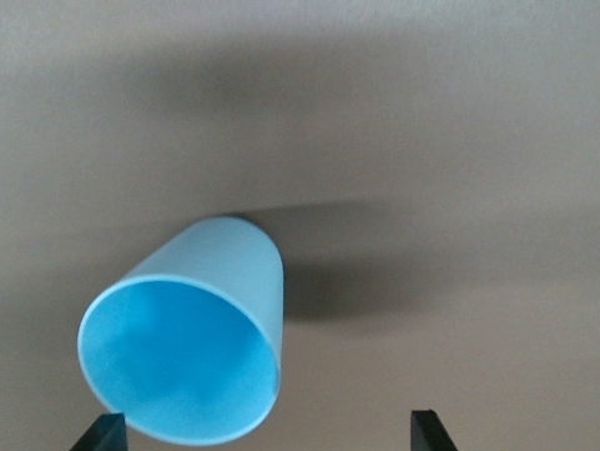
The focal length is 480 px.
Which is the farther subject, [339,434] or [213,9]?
[339,434]

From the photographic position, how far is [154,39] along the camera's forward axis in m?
0.213

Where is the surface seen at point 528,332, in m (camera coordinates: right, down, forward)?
(0.119, 0.056, 0.249)

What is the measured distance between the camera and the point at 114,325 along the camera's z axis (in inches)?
7.93

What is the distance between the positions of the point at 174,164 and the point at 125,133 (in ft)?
0.088

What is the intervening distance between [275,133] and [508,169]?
107 millimetres

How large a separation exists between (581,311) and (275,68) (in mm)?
192

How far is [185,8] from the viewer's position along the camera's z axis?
0.207 metres

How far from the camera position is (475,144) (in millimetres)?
215

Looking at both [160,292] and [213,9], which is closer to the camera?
[213,9]

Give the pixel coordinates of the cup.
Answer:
[181,340]

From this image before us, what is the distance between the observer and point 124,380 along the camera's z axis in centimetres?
20.0

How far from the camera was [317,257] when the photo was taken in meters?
0.245

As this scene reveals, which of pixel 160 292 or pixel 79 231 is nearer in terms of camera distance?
pixel 160 292

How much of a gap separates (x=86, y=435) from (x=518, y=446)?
25.1cm

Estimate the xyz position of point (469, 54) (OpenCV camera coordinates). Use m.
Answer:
(0.070, -0.071, 0.201)

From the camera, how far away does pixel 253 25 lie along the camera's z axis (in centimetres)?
20.7

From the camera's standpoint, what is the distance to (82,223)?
0.828 feet
